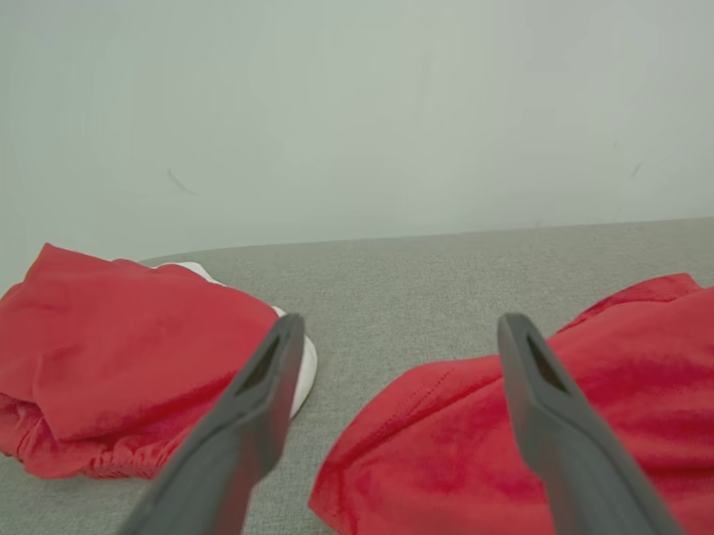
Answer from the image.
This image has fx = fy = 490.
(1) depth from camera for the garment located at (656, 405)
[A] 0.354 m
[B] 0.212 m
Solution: [B] 0.212 m
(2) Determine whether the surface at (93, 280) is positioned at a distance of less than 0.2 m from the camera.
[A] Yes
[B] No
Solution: [B] No
